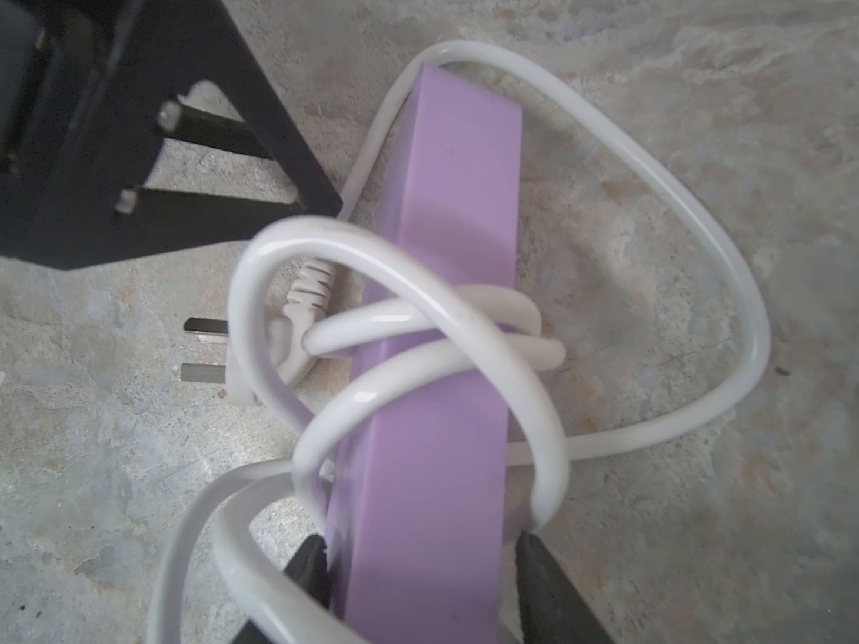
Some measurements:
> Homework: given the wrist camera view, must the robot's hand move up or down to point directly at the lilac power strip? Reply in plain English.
Seen from the hand camera, aiming at the lilac power strip calls for a shift up.
